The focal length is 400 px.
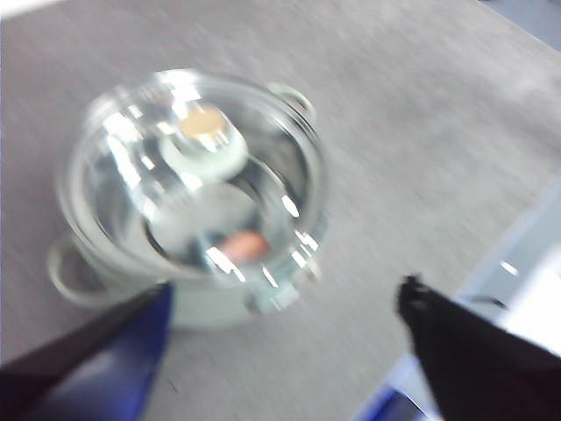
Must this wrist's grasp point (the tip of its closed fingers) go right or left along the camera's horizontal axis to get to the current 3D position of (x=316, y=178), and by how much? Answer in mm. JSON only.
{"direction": "right", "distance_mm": 30}

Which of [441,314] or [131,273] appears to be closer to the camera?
[441,314]

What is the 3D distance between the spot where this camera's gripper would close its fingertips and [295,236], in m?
0.222

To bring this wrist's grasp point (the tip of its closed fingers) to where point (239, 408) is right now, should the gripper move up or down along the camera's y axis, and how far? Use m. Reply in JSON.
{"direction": "down", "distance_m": 0.168}

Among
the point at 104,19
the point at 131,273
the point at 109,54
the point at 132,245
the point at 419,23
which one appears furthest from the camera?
the point at 419,23

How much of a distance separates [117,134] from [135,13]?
40.9 centimetres

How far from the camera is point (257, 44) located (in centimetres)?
68.8

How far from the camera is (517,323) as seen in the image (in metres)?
0.482

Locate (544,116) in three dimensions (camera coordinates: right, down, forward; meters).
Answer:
(0.443, -0.163, 0.686)

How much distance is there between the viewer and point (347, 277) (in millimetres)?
483

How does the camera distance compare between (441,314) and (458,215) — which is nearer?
(441,314)

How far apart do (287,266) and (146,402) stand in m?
0.194

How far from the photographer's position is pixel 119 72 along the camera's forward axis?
60.8cm

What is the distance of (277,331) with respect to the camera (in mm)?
438

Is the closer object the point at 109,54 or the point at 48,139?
the point at 48,139

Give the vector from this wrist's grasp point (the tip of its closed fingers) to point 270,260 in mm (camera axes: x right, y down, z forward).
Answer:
(-14, 14, 201)

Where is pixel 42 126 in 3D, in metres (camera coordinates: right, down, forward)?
(-0.328, -0.113, 0.538)

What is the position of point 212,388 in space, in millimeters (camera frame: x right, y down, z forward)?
(-74, 177, 400)

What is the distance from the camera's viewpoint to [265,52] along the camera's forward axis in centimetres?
68.1

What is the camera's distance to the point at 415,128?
632 millimetres

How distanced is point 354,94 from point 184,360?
47.6 cm

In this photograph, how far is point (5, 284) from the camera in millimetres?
427

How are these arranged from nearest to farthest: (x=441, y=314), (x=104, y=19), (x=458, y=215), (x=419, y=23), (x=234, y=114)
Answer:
(x=441, y=314) < (x=234, y=114) < (x=458, y=215) < (x=104, y=19) < (x=419, y=23)

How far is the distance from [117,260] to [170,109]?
0.174 m

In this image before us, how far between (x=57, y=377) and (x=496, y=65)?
33.62 inches

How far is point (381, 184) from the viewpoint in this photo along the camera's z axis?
1.851ft

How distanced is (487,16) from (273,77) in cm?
51.4
